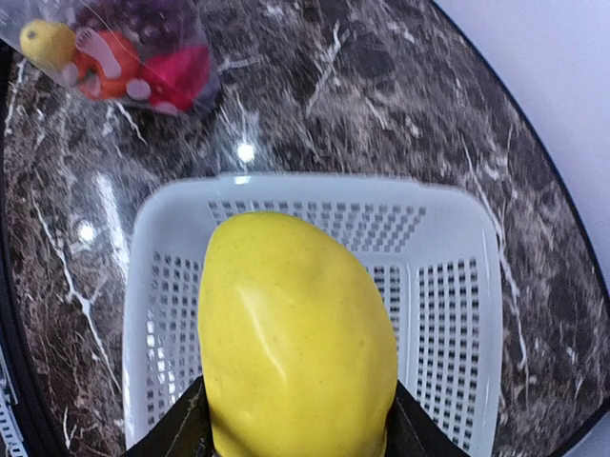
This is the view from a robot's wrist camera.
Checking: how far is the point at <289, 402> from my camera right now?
About 64 millimetres.

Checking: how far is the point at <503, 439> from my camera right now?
About 266 millimetres.

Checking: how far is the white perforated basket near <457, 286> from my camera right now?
About 237 millimetres.

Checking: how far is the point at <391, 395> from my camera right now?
About 78 millimetres.

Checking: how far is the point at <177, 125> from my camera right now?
About 350 millimetres.

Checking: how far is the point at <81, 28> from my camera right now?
About 212 millimetres.

